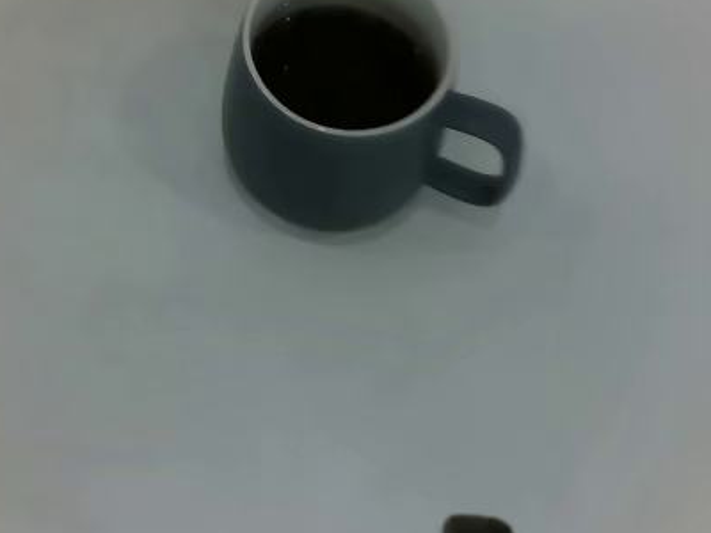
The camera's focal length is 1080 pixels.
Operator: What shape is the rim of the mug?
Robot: Round
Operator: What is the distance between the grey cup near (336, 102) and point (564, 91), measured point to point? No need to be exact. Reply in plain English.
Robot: Measured in 3D, the distance from the grey cup near (336, 102) to point (564, 91) is 121 mm.
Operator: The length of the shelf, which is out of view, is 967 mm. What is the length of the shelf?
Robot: 967 mm
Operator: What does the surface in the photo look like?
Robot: It is a plain, smooth, pale grey or whitish surface.
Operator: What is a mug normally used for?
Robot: It is normally used for drinking beverages such as coffee or tea.
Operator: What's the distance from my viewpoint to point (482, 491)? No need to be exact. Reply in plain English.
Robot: Measured from the camera, point (482, 491) is 433 mm away.
